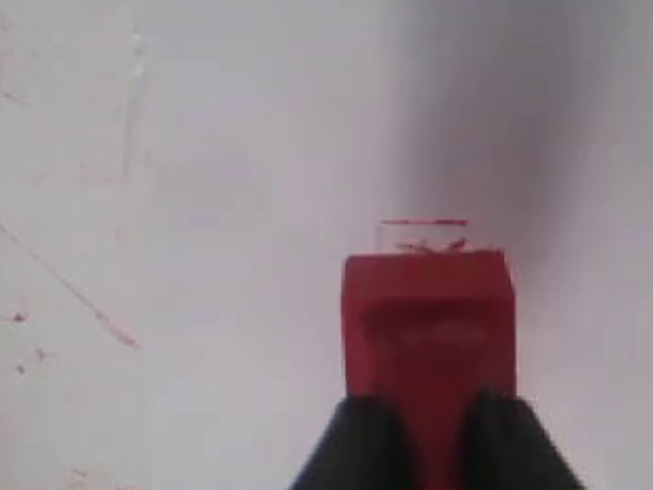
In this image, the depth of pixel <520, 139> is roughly 0.14 meters.
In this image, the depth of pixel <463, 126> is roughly 0.14 meters.
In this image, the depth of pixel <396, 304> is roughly 0.12 meters.
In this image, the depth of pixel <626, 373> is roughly 0.15 meters.
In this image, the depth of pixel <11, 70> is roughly 0.16 meters.
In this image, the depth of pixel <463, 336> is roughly 0.12 meters.
